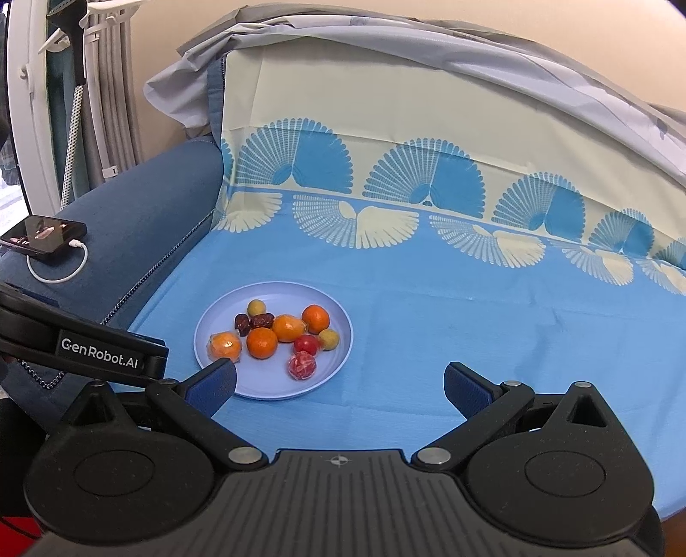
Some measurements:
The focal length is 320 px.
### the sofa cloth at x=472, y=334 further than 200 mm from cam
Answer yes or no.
Yes.

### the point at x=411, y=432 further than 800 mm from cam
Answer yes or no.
No.

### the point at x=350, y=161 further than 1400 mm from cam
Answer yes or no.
No.

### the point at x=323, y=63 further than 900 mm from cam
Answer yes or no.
No.

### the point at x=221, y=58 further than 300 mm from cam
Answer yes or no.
Yes.

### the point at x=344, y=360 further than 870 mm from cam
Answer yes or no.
No.

